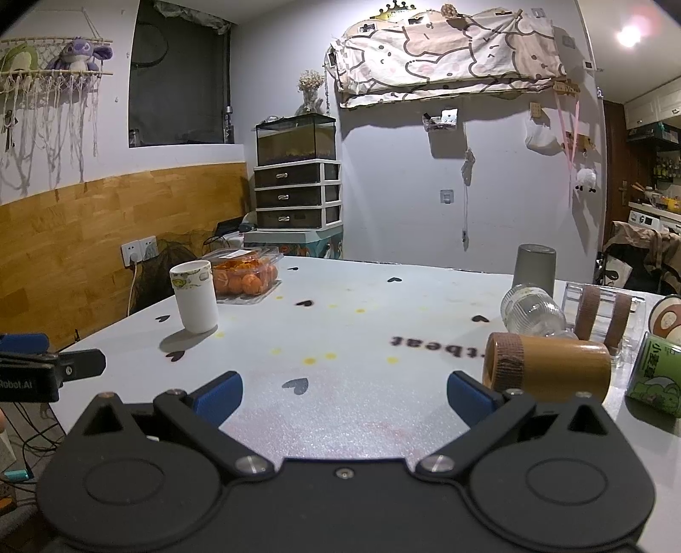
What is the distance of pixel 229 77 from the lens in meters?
1.384

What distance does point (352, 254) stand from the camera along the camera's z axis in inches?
56.92

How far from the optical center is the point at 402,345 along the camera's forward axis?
1.310 feet

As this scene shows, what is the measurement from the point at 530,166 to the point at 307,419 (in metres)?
1.201

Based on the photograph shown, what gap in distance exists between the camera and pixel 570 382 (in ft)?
0.711

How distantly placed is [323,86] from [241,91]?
0.536 metres

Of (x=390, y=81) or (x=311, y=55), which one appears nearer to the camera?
(x=390, y=81)

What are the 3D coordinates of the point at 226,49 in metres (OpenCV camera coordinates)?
(-0.691, -1.396, 1.299)

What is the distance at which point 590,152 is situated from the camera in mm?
848

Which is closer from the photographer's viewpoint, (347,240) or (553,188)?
(553,188)

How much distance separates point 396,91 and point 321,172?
46.3cm

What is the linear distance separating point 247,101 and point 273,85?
18.4 centimetres

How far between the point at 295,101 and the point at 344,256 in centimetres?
80.5

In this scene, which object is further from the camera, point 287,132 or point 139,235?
point 287,132

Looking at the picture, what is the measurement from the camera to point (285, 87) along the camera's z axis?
4.253 ft

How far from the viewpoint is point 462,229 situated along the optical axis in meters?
1.211

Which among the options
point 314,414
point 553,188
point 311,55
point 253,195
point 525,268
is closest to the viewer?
point 314,414

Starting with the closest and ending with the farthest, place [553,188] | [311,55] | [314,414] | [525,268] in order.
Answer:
1. [314,414]
2. [525,268]
3. [553,188]
4. [311,55]

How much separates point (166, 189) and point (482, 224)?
1.317 metres

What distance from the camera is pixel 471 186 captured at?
44.76 inches

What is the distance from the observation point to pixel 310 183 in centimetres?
119.6

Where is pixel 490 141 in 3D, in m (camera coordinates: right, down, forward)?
(0.556, -0.595, 1.035)

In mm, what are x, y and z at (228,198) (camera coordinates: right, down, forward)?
(-597, -484, 1455)
